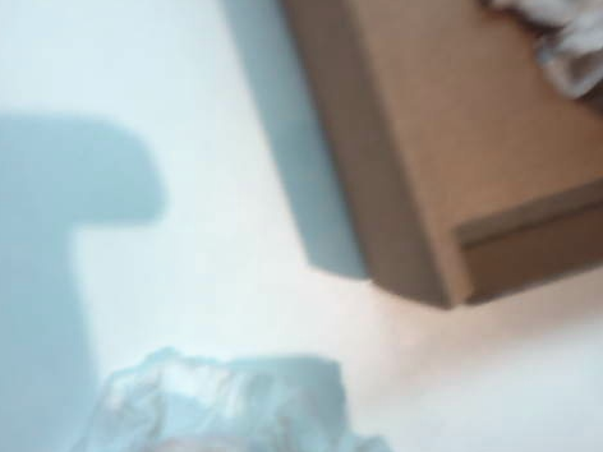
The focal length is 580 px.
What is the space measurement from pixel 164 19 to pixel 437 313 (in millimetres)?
109

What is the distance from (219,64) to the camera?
157 millimetres

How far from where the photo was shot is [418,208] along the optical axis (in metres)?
0.098

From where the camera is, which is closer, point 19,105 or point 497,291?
point 497,291

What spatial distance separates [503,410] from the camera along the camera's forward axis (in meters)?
0.167

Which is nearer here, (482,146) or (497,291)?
(497,291)

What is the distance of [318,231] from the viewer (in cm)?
16.0

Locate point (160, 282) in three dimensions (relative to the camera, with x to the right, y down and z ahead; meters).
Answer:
(-0.037, 0.015, 0.154)

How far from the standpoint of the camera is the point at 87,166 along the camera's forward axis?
15.2 cm

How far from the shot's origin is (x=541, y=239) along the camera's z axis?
0.475 feet

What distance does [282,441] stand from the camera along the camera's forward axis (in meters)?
0.158

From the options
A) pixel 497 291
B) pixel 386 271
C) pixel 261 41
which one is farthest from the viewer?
pixel 261 41

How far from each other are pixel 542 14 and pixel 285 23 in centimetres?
7.1

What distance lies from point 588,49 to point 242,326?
12.0 centimetres

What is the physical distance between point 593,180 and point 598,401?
67 mm

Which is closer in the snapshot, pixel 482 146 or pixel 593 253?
pixel 593 253

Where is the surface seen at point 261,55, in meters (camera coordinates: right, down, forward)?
(-0.011, -0.045, 0.158)

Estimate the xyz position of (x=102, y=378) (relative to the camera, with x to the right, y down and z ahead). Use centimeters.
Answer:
(-5.2, 4.0, 15.2)

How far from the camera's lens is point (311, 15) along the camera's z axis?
0.124 m

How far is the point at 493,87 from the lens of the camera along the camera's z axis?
166 millimetres

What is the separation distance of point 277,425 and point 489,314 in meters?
0.069

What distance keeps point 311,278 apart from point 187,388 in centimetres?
4.4

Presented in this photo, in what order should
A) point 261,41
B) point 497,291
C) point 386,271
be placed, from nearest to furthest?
point 497,291
point 386,271
point 261,41
